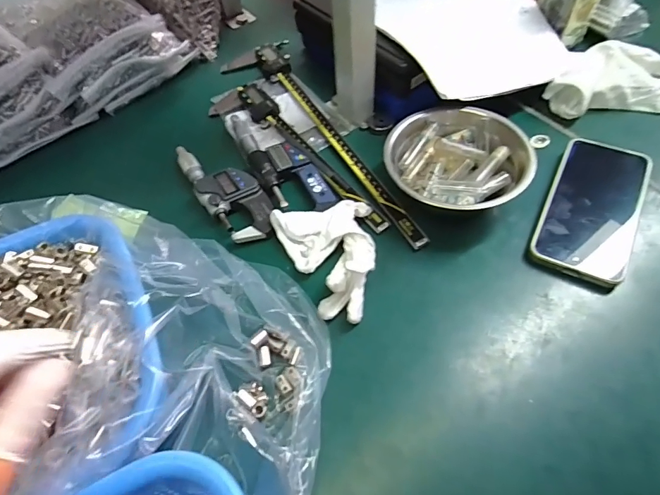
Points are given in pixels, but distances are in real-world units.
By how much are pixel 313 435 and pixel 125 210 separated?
0.218 metres

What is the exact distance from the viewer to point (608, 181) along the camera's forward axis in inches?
14.92

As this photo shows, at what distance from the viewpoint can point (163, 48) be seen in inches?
19.52

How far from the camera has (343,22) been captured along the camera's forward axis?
1.228 ft

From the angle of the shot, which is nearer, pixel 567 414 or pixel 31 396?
pixel 31 396

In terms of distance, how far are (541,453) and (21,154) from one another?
24.17 inches

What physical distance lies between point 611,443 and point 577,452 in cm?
2.6

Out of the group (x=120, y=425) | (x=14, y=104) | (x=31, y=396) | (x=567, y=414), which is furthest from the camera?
(x=14, y=104)

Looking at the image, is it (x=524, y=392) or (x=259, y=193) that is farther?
(x=259, y=193)

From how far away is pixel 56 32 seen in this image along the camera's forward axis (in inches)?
18.33

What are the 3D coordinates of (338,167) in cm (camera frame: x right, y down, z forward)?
(0.9, -8.5, 43.3)

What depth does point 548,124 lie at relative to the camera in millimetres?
446

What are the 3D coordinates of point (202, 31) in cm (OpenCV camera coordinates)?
(-17.7, -30.0, 56.6)

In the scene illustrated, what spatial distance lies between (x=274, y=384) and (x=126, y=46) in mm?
425

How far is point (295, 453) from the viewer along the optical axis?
0.266 metres

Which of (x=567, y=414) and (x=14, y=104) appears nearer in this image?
(x=567, y=414)

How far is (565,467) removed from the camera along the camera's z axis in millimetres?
268

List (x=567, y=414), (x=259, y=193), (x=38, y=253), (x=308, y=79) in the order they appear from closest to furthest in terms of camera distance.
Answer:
(x=567, y=414) → (x=38, y=253) → (x=259, y=193) → (x=308, y=79)

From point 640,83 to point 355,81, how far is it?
0.313 metres

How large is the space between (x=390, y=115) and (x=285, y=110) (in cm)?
12.8

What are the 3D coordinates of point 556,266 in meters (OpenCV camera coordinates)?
(0.190, 0.016, 0.342)

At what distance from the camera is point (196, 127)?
1.613 feet

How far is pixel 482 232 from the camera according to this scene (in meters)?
0.378
